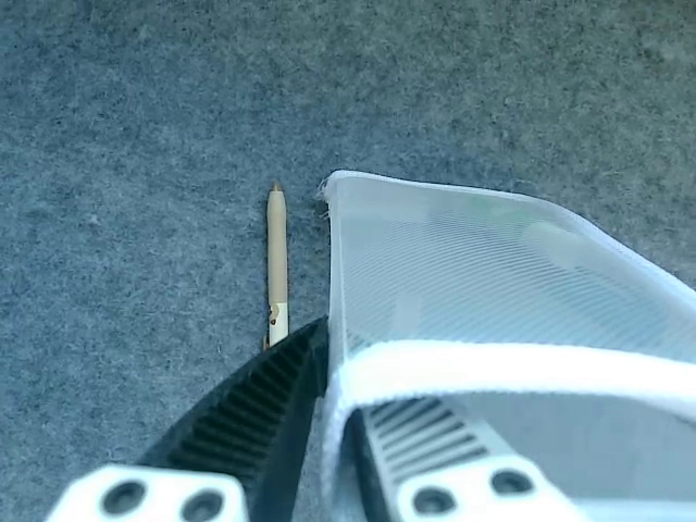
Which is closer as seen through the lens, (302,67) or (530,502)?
(530,502)

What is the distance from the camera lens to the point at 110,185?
0.942 feet

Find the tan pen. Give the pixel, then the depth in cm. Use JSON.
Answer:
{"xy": [278, 261], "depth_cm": 28.0}

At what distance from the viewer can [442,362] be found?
103mm

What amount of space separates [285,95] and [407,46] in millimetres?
78

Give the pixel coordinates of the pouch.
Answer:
(489, 272)

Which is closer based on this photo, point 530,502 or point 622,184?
point 530,502

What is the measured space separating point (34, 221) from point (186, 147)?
0.10 m

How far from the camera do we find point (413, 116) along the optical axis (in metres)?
0.29

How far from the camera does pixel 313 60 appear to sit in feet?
0.96

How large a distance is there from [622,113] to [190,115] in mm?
256

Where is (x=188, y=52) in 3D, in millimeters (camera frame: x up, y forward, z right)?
(123, 291, -94)

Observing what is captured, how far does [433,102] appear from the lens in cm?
29.2

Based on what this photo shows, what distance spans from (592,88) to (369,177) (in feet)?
0.47

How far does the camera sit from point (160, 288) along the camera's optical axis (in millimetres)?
285

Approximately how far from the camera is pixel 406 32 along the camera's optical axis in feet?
0.96

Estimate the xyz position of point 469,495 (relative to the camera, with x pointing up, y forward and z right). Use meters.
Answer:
(-0.034, 0.072, 0.018)

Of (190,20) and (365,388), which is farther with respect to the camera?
(190,20)

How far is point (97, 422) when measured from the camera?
28.1cm
